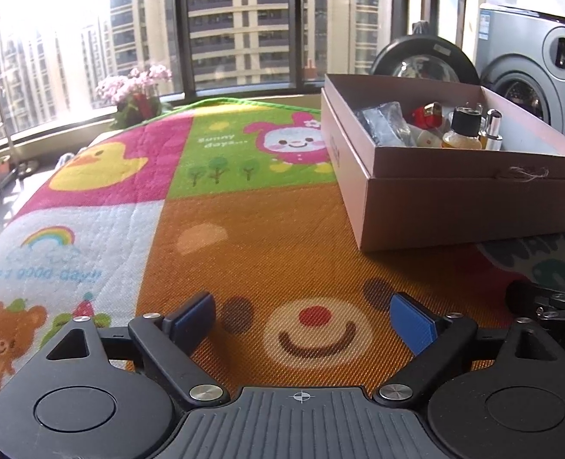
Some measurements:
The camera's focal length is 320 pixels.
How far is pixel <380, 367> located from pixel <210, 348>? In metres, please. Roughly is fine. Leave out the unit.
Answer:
0.08
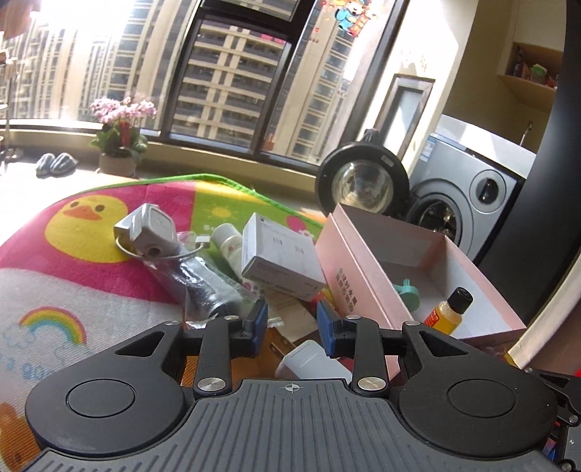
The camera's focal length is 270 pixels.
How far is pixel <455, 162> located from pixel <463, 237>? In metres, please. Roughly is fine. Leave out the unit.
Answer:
0.36
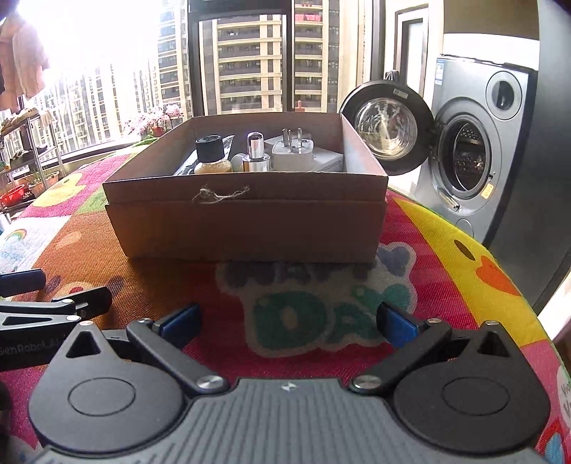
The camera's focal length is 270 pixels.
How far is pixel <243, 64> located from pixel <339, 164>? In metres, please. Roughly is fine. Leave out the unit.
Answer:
1.84
